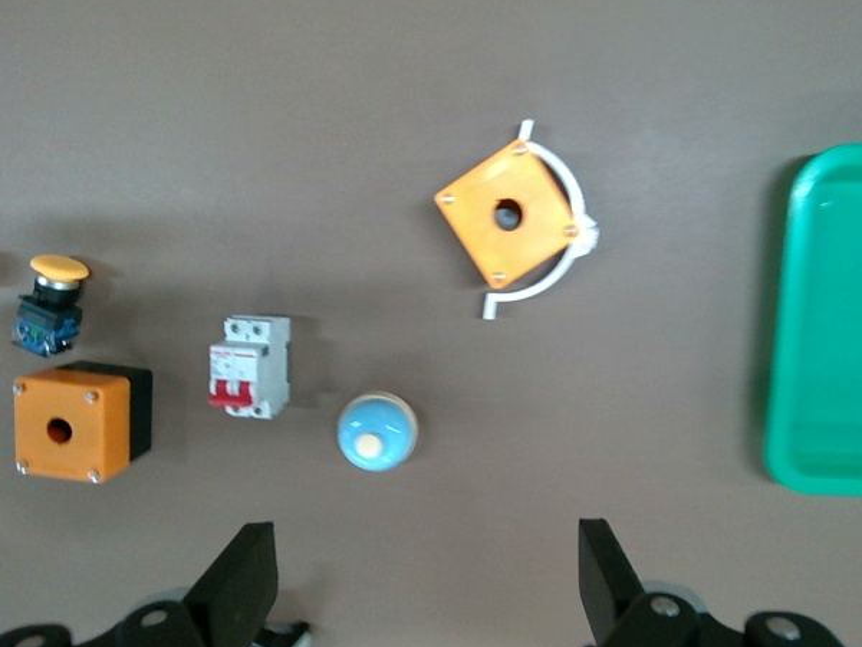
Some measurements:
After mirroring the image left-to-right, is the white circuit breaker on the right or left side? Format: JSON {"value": "right"}
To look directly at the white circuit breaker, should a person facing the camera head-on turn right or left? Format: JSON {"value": "right"}
